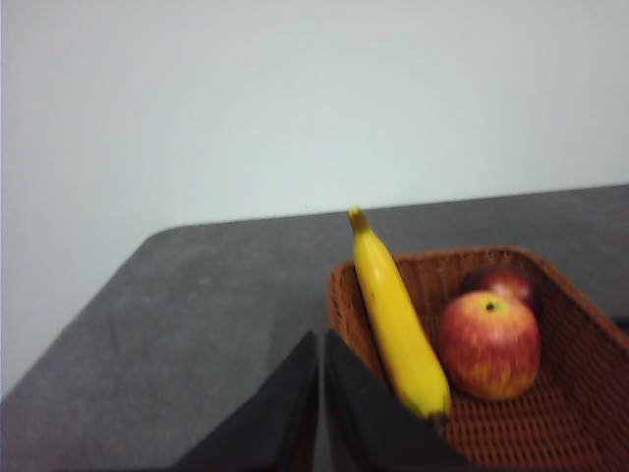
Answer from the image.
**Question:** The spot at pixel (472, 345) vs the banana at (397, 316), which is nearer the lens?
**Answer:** spot at pixel (472, 345)

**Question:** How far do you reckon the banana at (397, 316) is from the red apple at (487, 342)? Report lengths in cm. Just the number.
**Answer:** 7.3

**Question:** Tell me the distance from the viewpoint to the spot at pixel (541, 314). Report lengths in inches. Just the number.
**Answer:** 14.2

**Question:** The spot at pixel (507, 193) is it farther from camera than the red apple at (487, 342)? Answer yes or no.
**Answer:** yes

